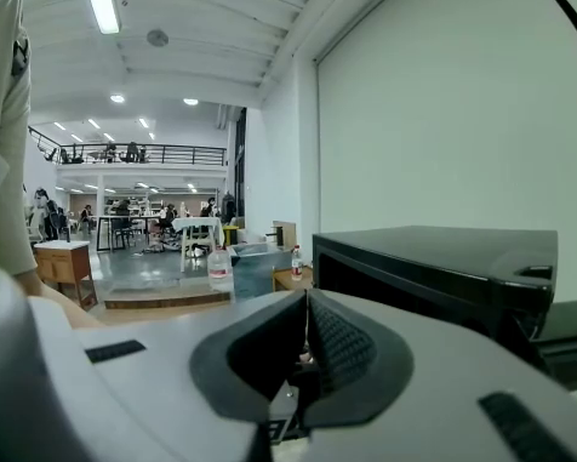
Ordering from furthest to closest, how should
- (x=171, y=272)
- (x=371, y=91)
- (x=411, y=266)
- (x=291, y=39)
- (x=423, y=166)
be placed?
(x=171, y=272)
(x=291, y=39)
(x=371, y=91)
(x=423, y=166)
(x=411, y=266)

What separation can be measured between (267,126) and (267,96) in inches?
19.35

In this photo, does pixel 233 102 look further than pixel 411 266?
Yes

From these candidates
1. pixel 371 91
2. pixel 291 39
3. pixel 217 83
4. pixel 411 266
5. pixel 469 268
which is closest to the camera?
pixel 469 268

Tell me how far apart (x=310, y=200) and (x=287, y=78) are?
1.355m

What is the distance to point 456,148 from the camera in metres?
0.534

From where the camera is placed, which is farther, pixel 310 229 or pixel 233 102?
pixel 233 102

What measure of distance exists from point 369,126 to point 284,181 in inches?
36.95

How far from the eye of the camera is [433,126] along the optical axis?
0.602 meters

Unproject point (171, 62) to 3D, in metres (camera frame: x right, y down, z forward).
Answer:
(-1.499, -1.941, 1.480)

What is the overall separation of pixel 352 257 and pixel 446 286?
0.147 metres

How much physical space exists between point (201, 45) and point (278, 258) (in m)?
2.352

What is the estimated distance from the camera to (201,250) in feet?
12.394

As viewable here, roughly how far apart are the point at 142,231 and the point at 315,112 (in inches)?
223.41

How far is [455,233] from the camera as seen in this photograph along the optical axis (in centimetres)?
29.0

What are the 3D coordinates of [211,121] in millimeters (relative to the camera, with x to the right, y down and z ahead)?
(-2461, -3261, 4869)

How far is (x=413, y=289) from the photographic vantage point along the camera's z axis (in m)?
0.159

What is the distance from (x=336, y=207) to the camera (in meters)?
1.322

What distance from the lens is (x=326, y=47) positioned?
3.719ft

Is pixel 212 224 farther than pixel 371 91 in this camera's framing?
Yes

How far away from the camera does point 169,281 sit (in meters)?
2.210

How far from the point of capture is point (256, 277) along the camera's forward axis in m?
1.360

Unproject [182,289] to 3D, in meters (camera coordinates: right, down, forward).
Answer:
(-1.289, 0.730, 2.107)
